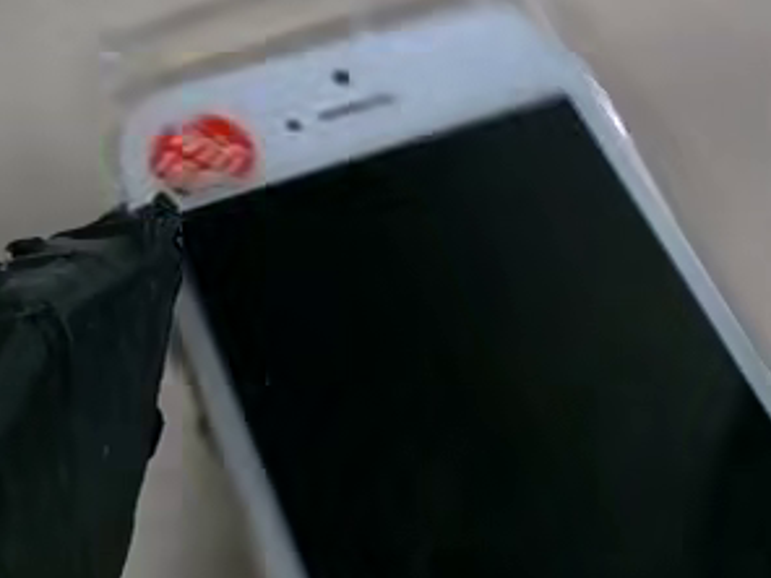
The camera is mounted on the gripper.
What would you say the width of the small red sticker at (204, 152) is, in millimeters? 12 millimeters.
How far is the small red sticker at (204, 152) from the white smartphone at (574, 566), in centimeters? 6.4 centimeters.
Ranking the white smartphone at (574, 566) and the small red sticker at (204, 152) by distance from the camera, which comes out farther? The small red sticker.
